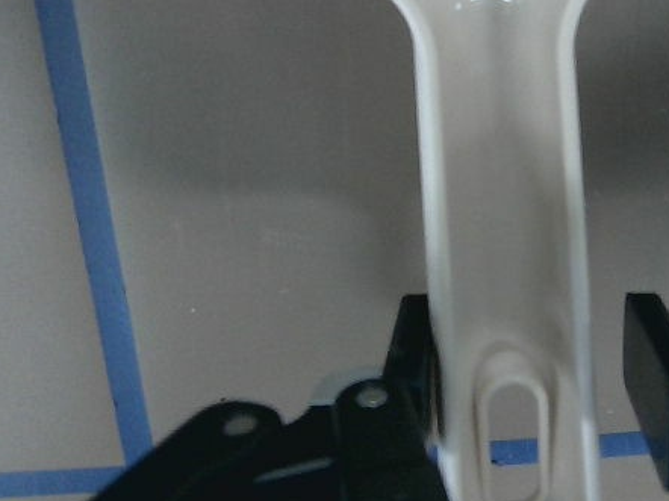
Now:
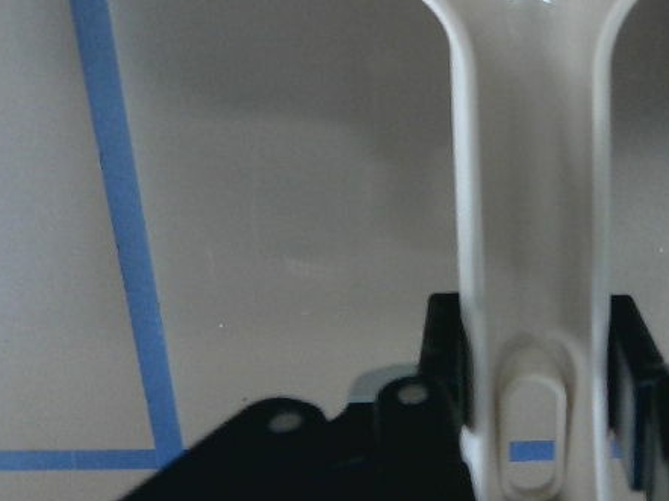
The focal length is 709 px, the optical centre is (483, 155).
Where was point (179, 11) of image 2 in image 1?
out of view
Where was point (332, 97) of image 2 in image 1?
[301, 40]
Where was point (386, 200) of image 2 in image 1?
[365, 155]
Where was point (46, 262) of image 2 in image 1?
[3, 244]
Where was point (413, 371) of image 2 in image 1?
on the gripper
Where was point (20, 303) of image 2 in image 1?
out of view
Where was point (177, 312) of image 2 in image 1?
[145, 297]
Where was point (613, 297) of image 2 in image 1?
on the gripper
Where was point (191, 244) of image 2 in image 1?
[158, 216]
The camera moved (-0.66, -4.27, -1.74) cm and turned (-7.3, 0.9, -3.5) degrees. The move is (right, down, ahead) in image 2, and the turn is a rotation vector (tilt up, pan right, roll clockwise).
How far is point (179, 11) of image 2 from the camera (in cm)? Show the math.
In image 1: out of view, so can't triangulate
Depth by eye ≈ 19.5 cm
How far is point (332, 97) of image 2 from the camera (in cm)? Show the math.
In image 1: (301, 40)
Lens distortion: small
Corrected for the turn = (301, 40) rotated by (7.3, -0.9, 3.5) degrees = (294, -68)
Parallax in y = -68 - 97 = -165 px
Pixels from centre = -68 - 155 = -223 px
Depth = (focal length × move down - pixels from centre × move ahead) / parallax = (709 × (-4.27) - (-223) × (-1.74)) / (-165) = (-3027.43 - 388.02) / (-165) = -3415.45 / (-165) = 20.7 cm
